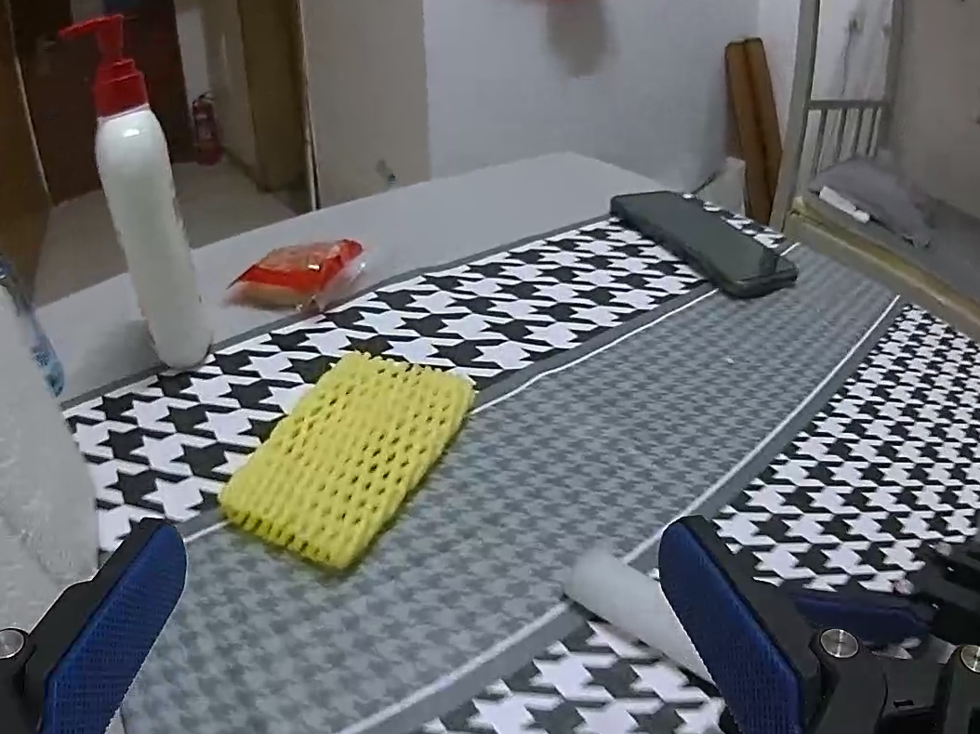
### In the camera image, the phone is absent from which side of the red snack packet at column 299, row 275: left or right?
left

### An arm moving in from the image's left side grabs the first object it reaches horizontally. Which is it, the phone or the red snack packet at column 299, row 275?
the red snack packet

